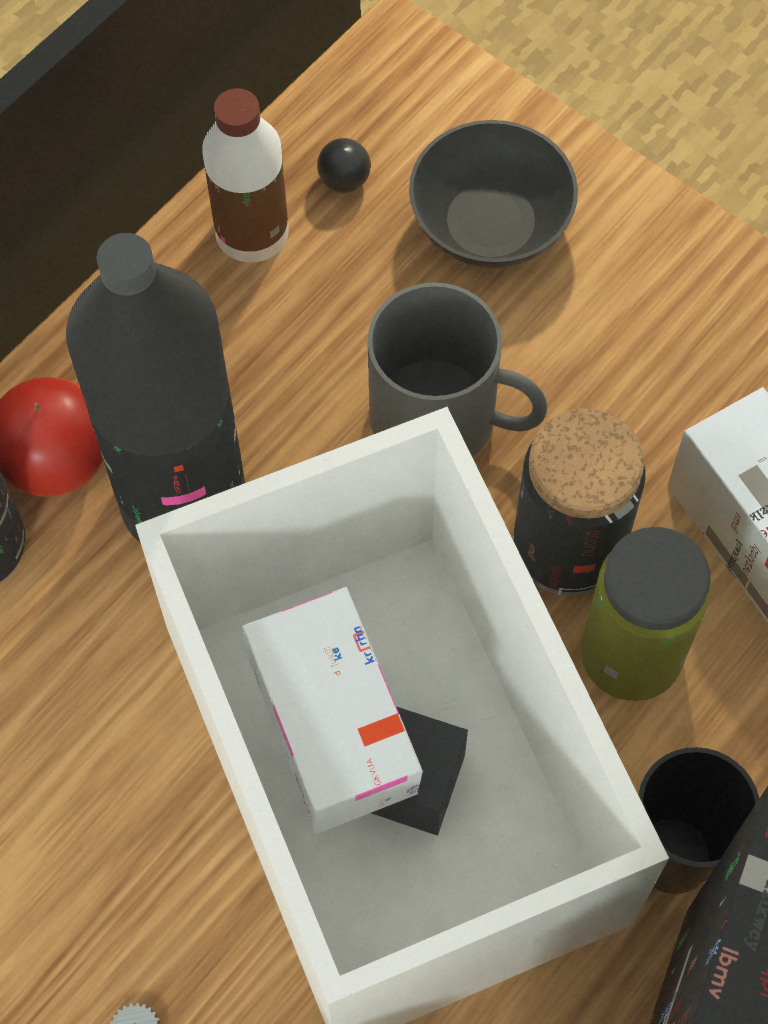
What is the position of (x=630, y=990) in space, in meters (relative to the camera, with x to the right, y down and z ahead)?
(0.152, 0.295, 1.164)

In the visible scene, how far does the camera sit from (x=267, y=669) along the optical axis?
1.105 metres

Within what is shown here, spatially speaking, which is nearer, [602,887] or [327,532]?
[602,887]

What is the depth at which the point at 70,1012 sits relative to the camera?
116.0 centimetres

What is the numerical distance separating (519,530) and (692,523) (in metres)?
0.136

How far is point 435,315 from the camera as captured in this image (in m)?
1.284

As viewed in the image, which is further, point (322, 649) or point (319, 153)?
point (319, 153)

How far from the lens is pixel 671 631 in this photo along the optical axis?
3.701 feet

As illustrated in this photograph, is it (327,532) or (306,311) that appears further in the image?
(306,311)

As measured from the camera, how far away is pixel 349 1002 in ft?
3.331

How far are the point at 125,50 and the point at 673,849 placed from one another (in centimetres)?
65.6

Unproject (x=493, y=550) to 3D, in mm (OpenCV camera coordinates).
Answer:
(64, 23, 1110)

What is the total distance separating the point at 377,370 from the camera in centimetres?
122.4

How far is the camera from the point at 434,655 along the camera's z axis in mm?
1251

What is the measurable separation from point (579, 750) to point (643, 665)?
0.107 meters

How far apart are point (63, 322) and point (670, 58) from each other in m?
1.175

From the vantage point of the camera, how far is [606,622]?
114.7 centimetres
